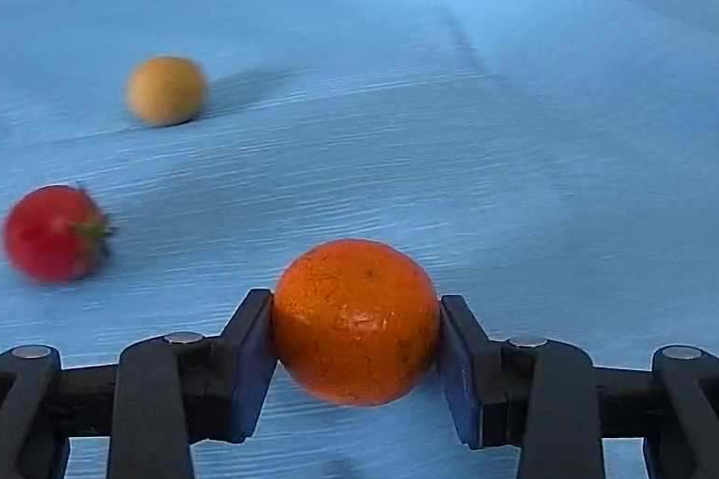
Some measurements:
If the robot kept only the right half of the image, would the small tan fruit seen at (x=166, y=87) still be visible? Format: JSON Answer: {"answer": "no"}
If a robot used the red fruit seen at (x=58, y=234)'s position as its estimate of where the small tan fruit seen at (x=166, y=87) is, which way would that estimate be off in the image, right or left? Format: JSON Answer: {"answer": "left"}
